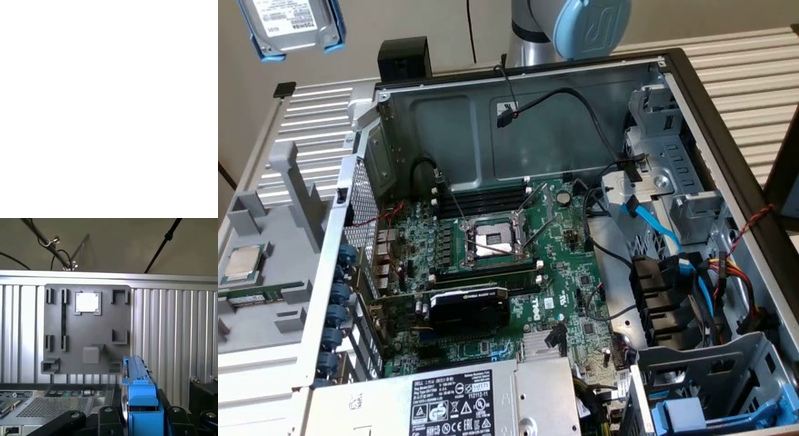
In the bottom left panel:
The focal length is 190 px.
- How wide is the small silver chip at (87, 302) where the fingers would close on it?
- About 2.2 inches.
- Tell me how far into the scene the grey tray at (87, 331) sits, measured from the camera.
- Somewhere near 18.2 inches.
